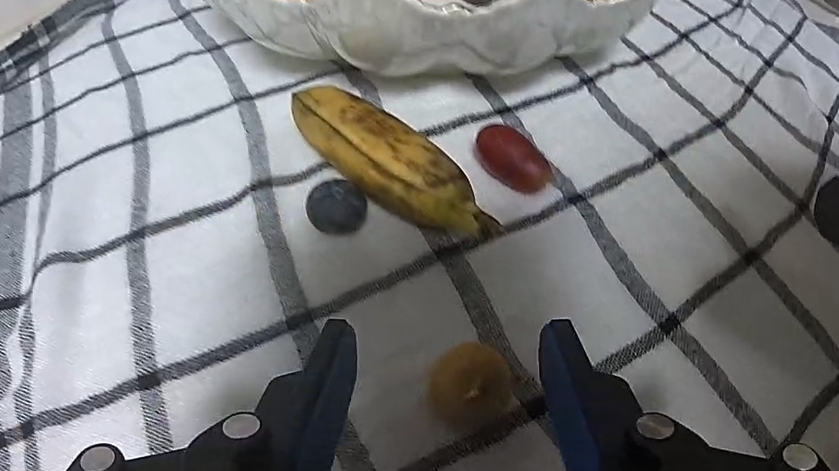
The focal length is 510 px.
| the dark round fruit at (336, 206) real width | 0.8 inches |
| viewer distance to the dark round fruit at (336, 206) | 6.6 inches |
